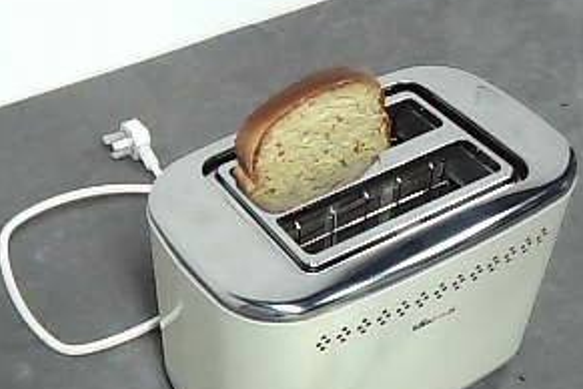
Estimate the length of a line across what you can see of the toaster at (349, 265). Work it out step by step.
Real span ≈ 27.4 cm
Endpoints: (163, 346), (576, 169)
Span in pixels = √((576 - 163)² + (346 - 169)²) = 449 px
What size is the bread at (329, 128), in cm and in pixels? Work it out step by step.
Real span ≈ 9.9 cm
Endpoints: (236, 170), (383, 104)
Span in pixels = √((383 - 236)² + (170 - 104)²) = 161 px
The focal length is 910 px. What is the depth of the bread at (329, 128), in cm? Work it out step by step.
Depth = focal length · real span / span in pixels = 910 · 9.9 / 161 = 56.0 cm
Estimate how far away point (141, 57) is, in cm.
95.6
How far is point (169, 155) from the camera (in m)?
0.846
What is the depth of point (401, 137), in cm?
58.1
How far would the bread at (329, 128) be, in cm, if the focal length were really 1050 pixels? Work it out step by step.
Depth = focal length · real span / span in pixels = 1050 · 9.9 / 161 = 64.6 cm
